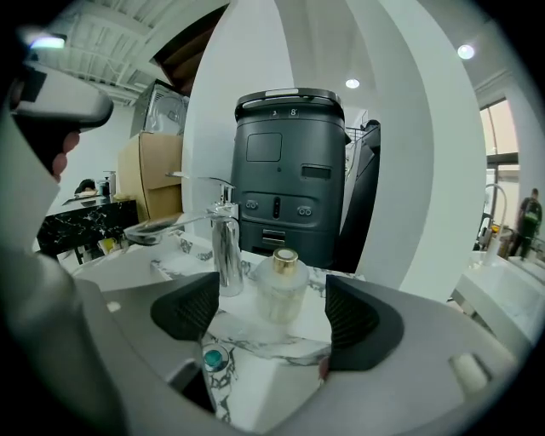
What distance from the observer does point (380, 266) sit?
0.880 ft

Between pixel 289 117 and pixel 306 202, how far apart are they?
1.165 ft

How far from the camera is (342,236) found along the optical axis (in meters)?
0.804

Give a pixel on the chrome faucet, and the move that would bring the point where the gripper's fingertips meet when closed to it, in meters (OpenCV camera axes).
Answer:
(225, 247), offset (-0.059, -0.006, 0.063)

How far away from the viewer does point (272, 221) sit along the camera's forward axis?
548mm

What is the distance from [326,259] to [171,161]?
88.1 cm

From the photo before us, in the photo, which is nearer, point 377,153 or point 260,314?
point 260,314

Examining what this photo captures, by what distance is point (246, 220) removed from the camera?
1.912ft

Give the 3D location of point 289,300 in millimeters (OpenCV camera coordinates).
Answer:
(20, 101, 133)

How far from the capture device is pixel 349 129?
14.056 ft

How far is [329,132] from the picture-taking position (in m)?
0.446

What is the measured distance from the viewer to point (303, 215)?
20.27 inches

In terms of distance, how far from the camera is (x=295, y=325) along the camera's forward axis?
14.1 centimetres

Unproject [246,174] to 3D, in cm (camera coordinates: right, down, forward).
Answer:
(-11.6, -17.1, 55.3)

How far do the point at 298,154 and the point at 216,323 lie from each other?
54.1 centimetres

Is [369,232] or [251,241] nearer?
[369,232]

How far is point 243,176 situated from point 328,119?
1.438 ft

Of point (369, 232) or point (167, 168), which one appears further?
point (167, 168)

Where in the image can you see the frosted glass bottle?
(281, 287)
